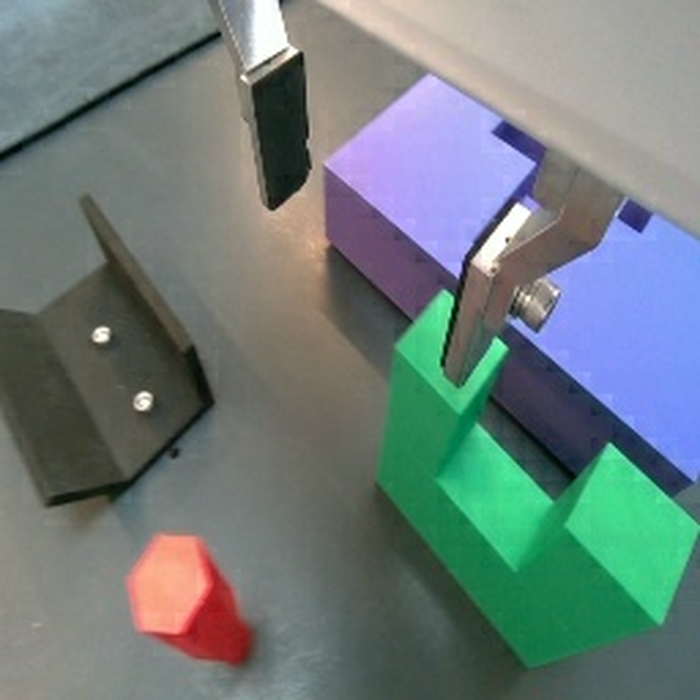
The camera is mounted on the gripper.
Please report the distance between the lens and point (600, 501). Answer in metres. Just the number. 0.133
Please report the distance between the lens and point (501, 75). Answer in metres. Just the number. 0.066
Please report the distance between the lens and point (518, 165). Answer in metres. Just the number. 0.272
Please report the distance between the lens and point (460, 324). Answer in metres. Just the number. 0.124
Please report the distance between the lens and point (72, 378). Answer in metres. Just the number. 0.256
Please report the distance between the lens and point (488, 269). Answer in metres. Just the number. 0.106
